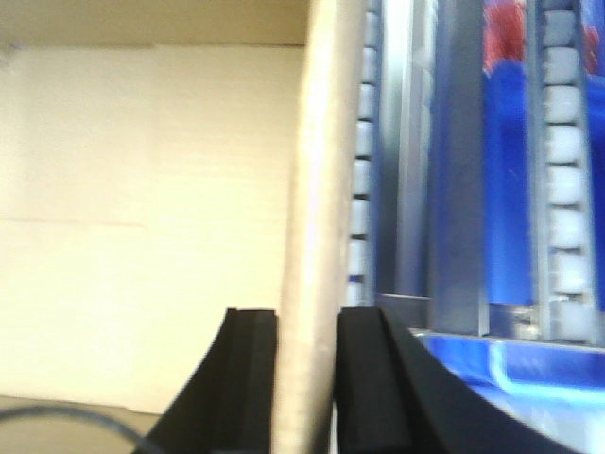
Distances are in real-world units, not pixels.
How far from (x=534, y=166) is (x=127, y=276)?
0.334m

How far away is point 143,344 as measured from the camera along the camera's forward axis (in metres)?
0.324

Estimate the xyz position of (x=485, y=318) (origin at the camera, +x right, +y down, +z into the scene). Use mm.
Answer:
(142, 83, 365)

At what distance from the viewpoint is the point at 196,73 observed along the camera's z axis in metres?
0.332

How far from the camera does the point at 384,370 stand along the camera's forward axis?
92mm

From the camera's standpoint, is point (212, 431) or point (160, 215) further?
point (160, 215)

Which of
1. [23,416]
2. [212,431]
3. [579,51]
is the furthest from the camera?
[579,51]

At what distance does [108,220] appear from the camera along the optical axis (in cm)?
33.5

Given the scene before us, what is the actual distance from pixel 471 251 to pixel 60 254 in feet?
1.023

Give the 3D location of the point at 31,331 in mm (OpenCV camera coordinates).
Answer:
(-192, 86, 335)

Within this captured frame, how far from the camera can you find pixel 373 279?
1.254 ft

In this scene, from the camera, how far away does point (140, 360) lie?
323 millimetres

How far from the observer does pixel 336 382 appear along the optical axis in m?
0.099

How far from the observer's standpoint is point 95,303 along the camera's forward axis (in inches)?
13.05

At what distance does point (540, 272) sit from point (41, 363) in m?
0.376

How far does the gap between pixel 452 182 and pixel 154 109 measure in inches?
9.82

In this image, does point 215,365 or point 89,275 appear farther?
point 89,275

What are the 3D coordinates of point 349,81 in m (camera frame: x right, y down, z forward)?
(0.011, -0.030, 0.108)

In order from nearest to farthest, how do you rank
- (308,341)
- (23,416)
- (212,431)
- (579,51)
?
(212,431)
(308,341)
(23,416)
(579,51)

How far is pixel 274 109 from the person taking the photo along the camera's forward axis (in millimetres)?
326

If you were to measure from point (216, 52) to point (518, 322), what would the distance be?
0.303 m

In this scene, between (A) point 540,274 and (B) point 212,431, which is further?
(A) point 540,274

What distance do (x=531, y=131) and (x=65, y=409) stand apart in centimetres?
42.0
